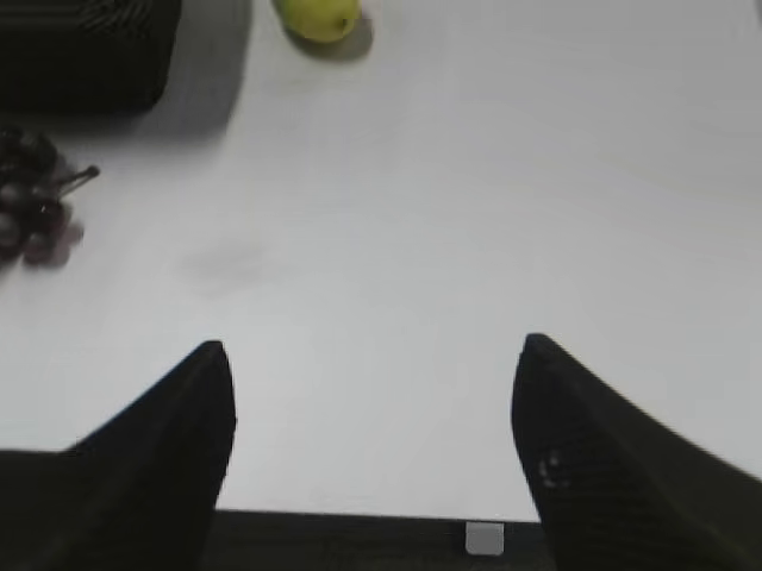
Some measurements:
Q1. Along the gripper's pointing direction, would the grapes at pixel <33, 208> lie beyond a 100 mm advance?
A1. Yep.

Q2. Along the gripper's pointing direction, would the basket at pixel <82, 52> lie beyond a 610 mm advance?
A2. Nope.

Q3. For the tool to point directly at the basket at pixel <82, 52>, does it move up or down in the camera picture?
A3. Up.

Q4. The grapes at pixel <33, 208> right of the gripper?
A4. Nope.

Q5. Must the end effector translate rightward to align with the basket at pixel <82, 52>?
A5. Nope.

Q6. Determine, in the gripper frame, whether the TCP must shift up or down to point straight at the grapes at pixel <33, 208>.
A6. Down.

